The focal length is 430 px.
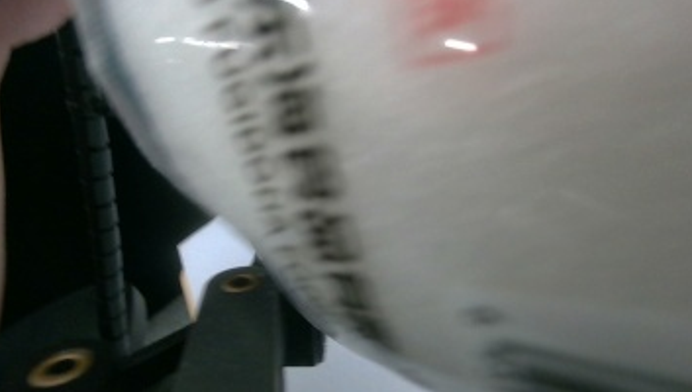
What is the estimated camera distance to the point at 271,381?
0.211 feet

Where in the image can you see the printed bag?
(540, 173)

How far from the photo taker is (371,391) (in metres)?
0.229

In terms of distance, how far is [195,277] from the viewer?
377 mm

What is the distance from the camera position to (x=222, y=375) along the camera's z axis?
65 millimetres

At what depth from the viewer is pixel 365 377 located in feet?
0.777
